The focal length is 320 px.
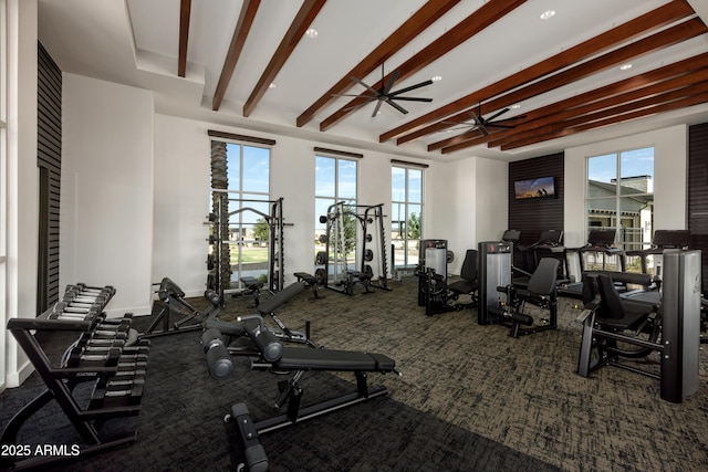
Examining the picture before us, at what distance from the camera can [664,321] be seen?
2.48 m

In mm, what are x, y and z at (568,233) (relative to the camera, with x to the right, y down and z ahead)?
(5551, -57, 8414)

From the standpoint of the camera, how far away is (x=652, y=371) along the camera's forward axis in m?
2.97

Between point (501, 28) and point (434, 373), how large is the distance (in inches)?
157

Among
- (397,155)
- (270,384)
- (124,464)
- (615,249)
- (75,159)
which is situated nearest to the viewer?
(124,464)

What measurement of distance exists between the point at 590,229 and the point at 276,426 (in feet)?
29.2

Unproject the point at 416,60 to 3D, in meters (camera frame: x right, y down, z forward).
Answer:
(0.82, -2.31, 4.27)

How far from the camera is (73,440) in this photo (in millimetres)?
1966

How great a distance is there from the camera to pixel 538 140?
7.95 meters

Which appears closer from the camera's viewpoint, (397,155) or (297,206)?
(297,206)

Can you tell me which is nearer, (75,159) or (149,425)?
(149,425)

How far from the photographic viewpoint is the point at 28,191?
275 centimetres

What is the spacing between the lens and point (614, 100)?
18.2 ft

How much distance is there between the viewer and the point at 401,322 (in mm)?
4609

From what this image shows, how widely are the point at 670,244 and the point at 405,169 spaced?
590cm

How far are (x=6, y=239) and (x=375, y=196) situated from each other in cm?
695

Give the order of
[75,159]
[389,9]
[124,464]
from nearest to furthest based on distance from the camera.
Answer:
[124,464] < [389,9] < [75,159]

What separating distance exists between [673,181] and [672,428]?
666 cm

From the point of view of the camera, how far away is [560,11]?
3.55 m

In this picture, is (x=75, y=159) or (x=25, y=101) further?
(x=75, y=159)

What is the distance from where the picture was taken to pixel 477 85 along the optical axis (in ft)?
17.7

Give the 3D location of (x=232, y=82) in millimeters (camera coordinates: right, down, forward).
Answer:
(-2012, -2555, 5391)

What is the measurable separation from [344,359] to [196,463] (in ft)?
3.23
